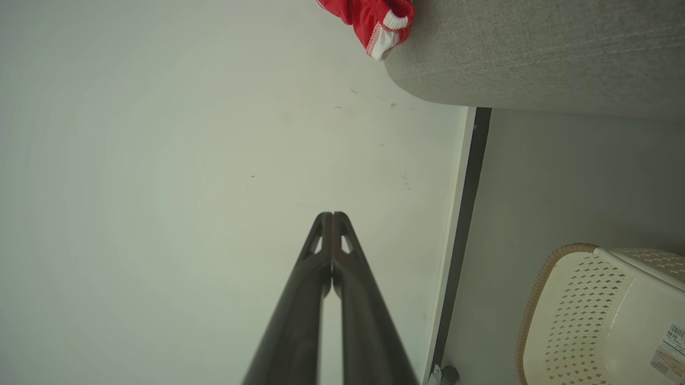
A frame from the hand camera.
The surface at <221, 170> and the surface at <443, 249> differ in depth, and the closer of them is the surface at <221, 170>.
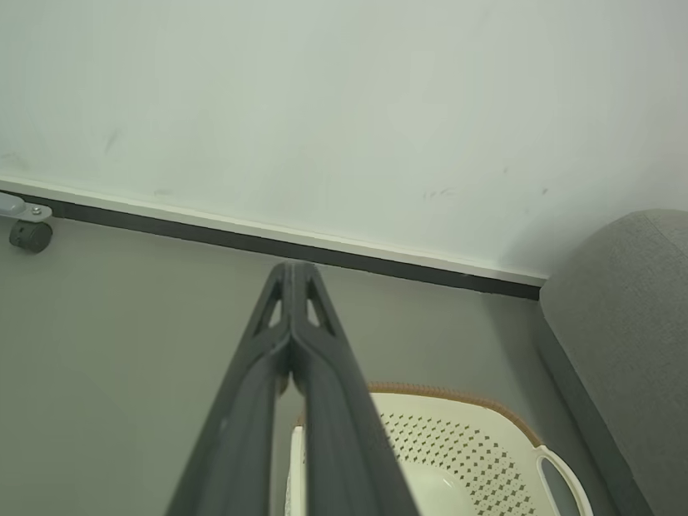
The surface at <194, 137> and the surface at <536, 487> differ in depth, and the closer of them is the surface at <536, 487>.
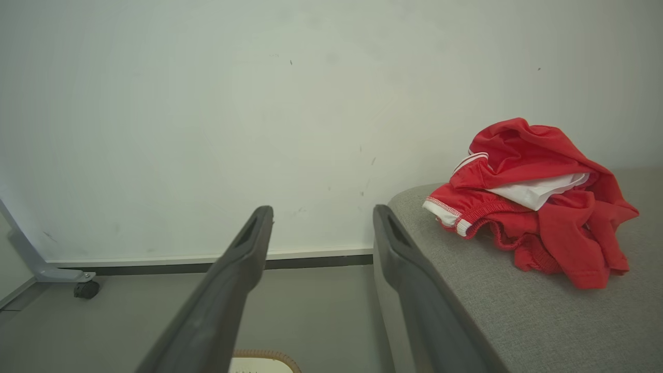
The surface at <182, 319> and the surface at <456, 154> differ in depth, and the closer of them is the surface at <182, 319>.
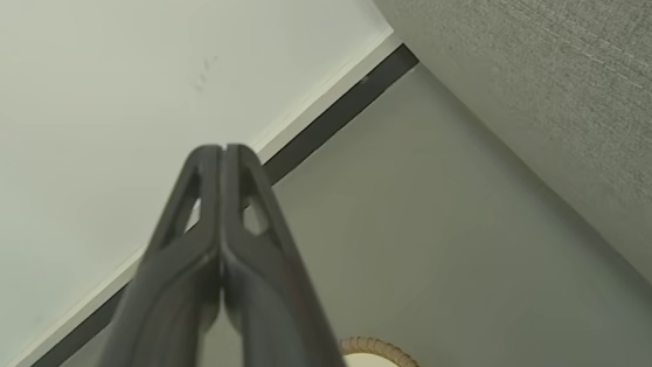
The surface at <160, 12> and the surface at <622, 296> differ in depth, and the closer of them is the surface at <622, 296>.
